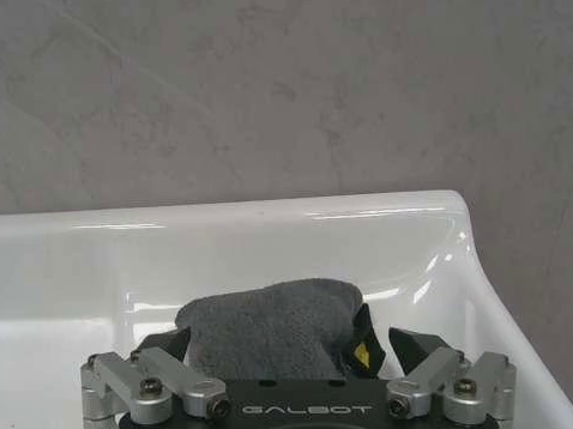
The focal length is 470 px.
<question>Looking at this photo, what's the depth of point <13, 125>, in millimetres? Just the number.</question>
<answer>271</answer>
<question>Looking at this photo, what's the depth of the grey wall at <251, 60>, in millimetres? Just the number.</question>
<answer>263</answer>
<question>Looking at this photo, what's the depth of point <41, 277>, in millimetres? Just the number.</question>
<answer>288</answer>
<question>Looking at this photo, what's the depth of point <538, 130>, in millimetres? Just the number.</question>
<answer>292</answer>
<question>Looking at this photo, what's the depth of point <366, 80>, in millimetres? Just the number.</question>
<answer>272</answer>
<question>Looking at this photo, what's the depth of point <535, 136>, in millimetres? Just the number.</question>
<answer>294</answer>
